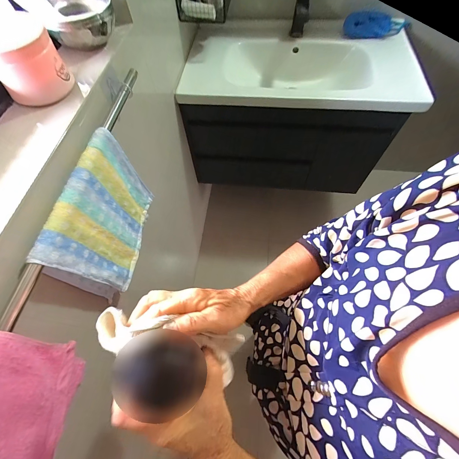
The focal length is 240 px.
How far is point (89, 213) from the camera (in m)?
0.432
